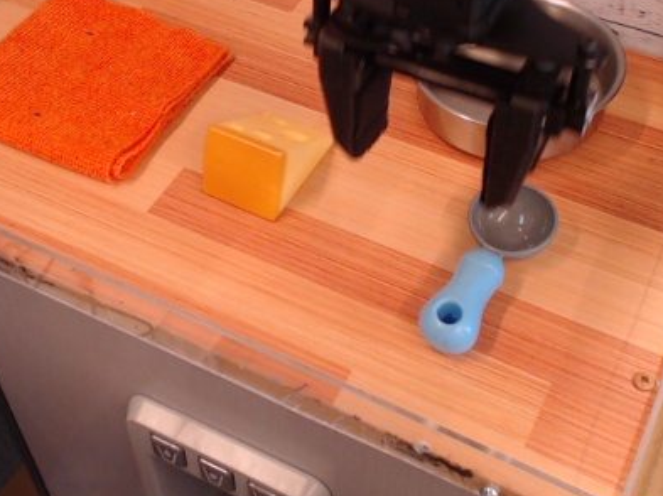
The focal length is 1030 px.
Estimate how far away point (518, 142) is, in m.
0.323
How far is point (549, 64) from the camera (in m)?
0.321
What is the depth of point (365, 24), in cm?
34.7
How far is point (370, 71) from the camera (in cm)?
35.4
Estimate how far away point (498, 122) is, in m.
0.323
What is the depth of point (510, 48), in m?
0.310
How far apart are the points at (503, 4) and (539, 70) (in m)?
0.025
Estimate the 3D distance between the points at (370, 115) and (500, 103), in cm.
6.3
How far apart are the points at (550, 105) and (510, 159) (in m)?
0.022
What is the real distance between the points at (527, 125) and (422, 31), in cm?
4.4
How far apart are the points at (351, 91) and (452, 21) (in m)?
0.050
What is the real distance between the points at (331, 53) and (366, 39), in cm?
1.3
